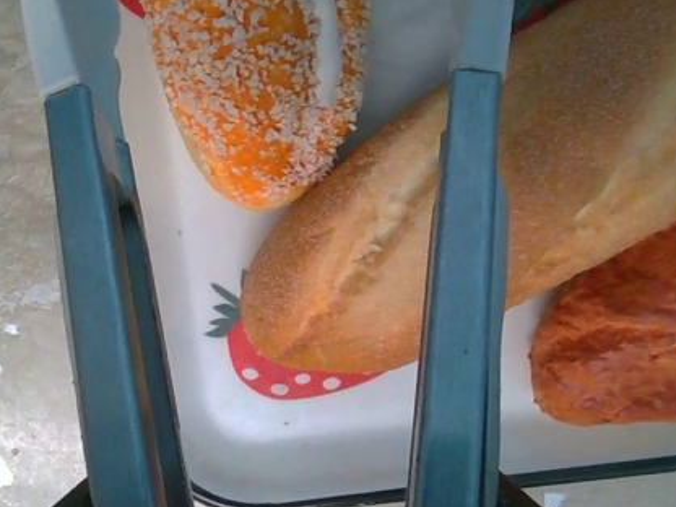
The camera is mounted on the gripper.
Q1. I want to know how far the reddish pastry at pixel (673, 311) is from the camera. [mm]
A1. 194 millimeters

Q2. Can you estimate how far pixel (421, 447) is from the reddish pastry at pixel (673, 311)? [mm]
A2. 149 millimeters

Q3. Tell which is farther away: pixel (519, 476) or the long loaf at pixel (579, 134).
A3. pixel (519, 476)

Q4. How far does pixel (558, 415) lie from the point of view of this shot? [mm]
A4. 225 millimeters

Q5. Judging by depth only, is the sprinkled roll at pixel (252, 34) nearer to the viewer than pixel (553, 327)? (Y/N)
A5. Y

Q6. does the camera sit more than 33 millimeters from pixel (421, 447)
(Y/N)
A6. Y

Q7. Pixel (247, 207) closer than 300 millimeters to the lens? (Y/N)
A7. Y

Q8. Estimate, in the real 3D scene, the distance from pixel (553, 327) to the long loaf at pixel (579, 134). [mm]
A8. 74 millimeters

